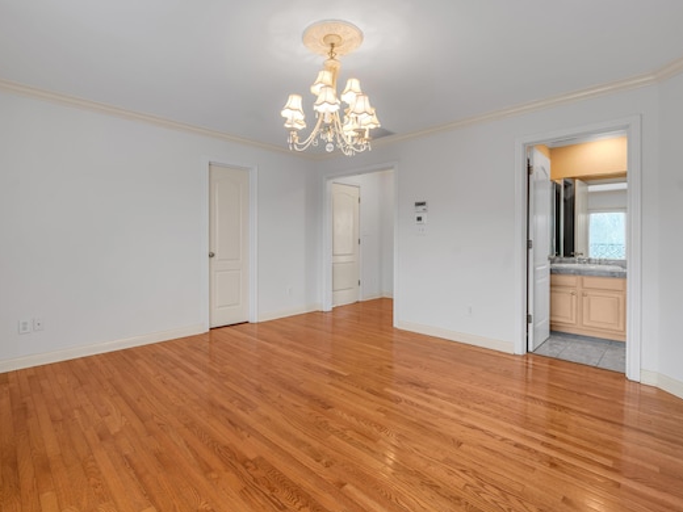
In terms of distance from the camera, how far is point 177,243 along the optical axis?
4.27 metres

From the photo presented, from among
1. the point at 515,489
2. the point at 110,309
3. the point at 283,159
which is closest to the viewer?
the point at 515,489

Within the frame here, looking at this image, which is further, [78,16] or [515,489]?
[78,16]

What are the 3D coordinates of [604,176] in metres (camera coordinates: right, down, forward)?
(3.49, -1.06, 4.96)

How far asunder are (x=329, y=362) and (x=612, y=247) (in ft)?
13.8

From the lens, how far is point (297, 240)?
5684 millimetres

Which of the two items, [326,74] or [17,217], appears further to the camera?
[17,217]

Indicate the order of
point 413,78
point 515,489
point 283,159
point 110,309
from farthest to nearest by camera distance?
point 283,159 > point 110,309 > point 413,78 > point 515,489

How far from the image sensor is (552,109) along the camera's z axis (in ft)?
11.9

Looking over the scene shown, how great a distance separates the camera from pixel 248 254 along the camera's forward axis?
201 inches

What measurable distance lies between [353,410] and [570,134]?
3210 mm

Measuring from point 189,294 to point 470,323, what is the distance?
11.2 feet

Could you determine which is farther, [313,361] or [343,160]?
[343,160]

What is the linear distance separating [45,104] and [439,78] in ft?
12.0

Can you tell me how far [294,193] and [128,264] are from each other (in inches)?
104

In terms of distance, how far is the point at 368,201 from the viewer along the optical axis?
7152mm

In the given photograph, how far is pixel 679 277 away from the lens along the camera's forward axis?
2937 mm

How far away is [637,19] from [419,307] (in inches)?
130

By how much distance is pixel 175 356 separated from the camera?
3.64 meters

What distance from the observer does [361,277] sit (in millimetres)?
6984

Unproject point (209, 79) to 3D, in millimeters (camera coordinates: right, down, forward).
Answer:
(-1151, -1531, 3040)

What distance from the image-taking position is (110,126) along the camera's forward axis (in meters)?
3.69

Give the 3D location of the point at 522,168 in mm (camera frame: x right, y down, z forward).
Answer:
(1868, -912, 3827)
